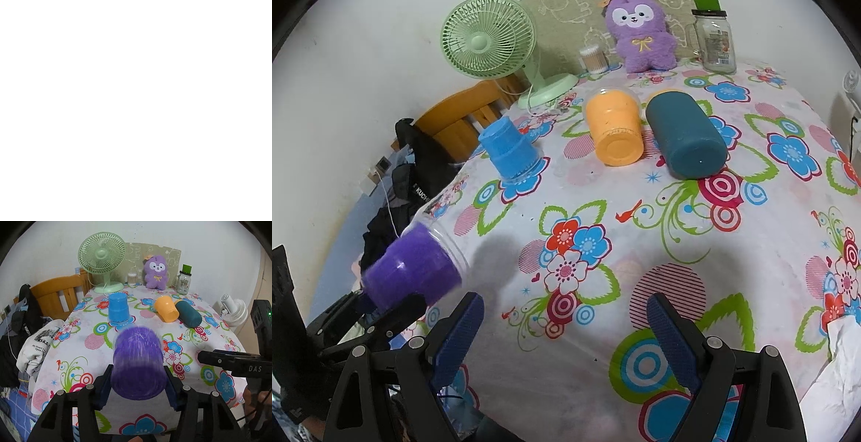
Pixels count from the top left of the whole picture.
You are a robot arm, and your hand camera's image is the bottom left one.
Distance of the orange cup at (x=167, y=309) from the lens in inches?
11.7 inches
Which has the lower depth value, the wooden chair at (x=55, y=294) or the purple cup at (x=138, y=365)?
the purple cup
Distance from the blue cup at (x=118, y=310) to the cotton swab jar at (x=132, y=278) in inches?
15.5 inches
Roughly how far is the wooden chair at (x=55, y=294) from the purple plush toy at (x=157, y=272) in the actual scene in inches?
28.4 inches
For a two-finger grasp, how wide is the blue cup at (x=118, y=310) in inches?
2.3 inches
How far away does the dark teal cup at (x=188, y=314) sit from the point where this was shot in inches?
11.7 inches
